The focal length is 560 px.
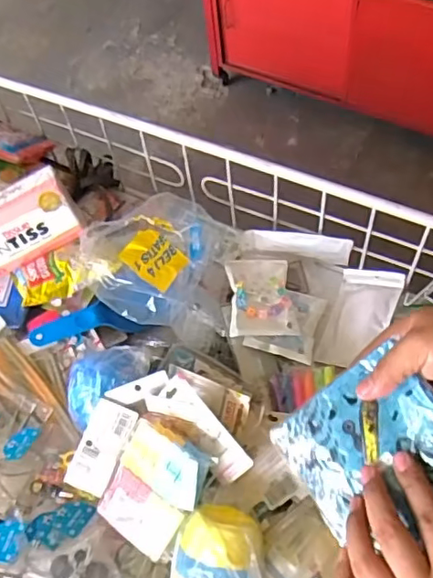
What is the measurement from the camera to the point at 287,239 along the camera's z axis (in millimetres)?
855

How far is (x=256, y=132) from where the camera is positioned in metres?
2.05

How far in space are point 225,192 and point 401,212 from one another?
11.81 inches

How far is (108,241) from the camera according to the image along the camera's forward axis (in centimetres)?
80.5

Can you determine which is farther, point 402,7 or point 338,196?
point 402,7

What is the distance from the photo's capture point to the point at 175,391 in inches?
26.87

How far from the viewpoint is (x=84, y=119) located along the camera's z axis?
3.080 ft

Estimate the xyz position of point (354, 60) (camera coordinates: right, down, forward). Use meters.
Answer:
(0.433, -0.710, 1.677)

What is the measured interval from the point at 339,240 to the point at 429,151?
126.9 cm

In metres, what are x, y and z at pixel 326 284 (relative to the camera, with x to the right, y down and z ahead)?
(0.183, -0.009, 0.903)

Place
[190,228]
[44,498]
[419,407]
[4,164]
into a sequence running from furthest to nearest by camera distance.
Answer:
[4,164], [190,228], [44,498], [419,407]

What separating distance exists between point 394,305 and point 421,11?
1.00 m

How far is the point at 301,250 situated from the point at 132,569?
49.5 cm

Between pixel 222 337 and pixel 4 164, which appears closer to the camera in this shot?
pixel 222 337

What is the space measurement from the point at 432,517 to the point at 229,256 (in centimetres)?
62.9

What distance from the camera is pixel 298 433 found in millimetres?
441

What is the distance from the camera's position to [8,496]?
2.494ft

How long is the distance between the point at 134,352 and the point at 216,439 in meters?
0.16

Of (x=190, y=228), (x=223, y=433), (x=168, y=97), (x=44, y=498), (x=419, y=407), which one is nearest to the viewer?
(x=419, y=407)

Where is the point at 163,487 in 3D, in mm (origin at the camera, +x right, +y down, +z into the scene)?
(-58, 227, 666)

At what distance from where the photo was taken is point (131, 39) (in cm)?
243.1

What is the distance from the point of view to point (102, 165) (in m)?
1.03

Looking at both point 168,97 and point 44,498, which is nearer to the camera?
point 44,498
